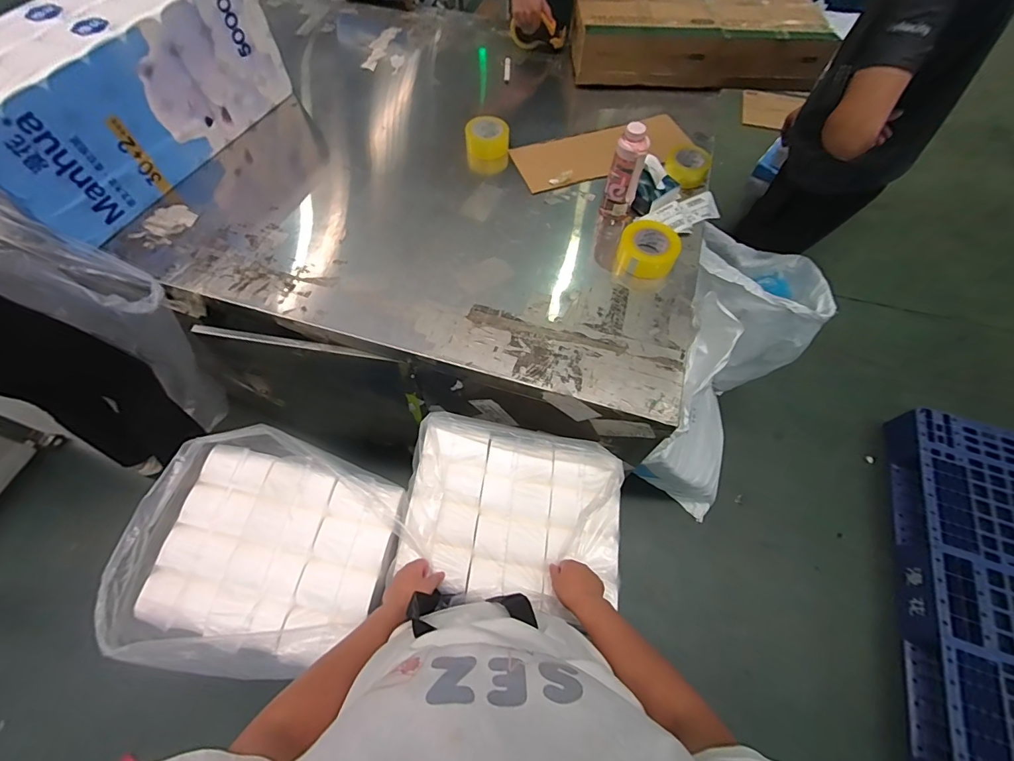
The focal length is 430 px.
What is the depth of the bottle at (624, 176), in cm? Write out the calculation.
Opposite edges: (639, 121), (611, 219)
True span ≈ 23.4 cm
Span in the image = √((639 − 611)² + (219 − 121)²) = 102 px
Depth = focal length × true span ÷ span in the image = 430 × 23.4 ÷ 102 = 98.6 cm
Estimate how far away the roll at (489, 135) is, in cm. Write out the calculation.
Opposite edges: (486, 115), (486, 161)
True span ≈ 12.5 cm
Span in the image = 161 − 115 = 46 px
Depth = focal length × true span ÷ span in the image = 430 × 12.5 ÷ 46 = 116.8 cm
